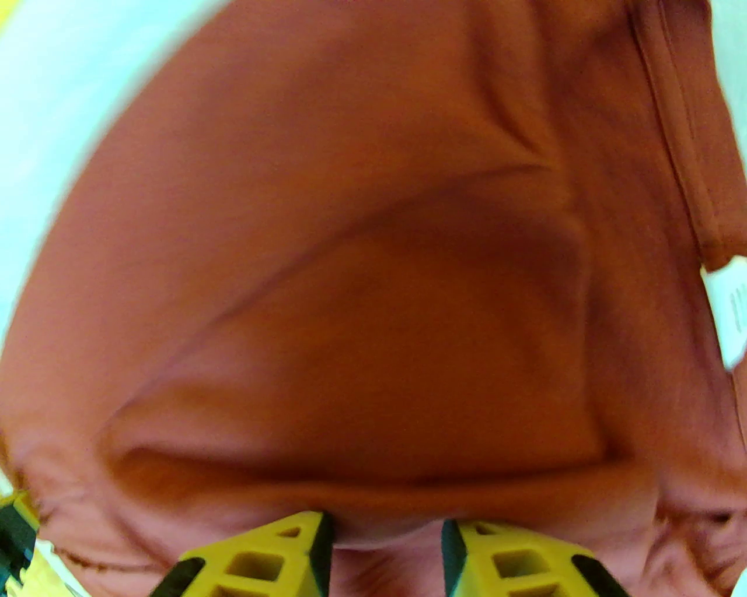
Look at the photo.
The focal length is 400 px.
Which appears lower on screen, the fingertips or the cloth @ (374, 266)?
The fingertips.
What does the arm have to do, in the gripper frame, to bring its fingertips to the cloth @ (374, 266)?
Left by 0.3 centimetres, up by 5.5 centimetres, forward by 2.5 centimetres.
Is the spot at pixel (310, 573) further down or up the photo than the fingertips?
Down.
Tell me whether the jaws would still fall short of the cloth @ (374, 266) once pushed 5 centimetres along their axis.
No.
